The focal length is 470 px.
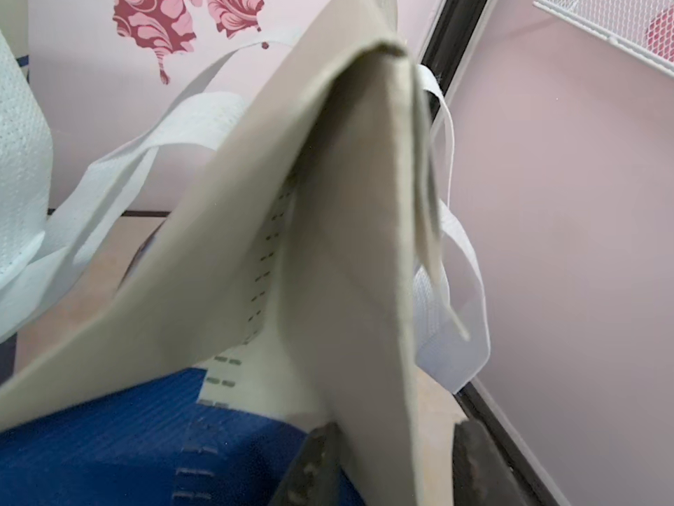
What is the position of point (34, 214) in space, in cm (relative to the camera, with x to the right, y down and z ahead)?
(-8.9, -1.2, 15.1)

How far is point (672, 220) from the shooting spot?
1.063 ft

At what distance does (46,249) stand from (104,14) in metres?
0.28

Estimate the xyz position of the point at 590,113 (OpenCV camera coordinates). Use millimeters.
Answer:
(219, -113, 372)

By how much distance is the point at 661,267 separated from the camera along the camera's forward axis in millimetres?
334

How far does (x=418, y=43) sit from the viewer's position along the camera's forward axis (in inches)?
19.01

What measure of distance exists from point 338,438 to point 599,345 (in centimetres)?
35.6

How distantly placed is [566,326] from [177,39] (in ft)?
1.33

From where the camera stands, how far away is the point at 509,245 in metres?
0.45

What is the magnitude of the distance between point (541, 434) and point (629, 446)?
79mm

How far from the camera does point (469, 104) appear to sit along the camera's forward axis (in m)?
0.48

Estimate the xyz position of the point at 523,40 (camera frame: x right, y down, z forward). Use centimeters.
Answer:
(18.3, -19.5, 42.2)

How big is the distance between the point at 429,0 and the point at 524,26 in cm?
10.3

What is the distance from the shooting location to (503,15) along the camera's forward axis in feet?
1.44

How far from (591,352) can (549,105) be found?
0.678ft

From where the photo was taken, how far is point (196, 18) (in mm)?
390

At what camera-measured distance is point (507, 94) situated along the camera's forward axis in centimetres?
44.2

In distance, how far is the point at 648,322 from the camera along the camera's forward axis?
34.6cm
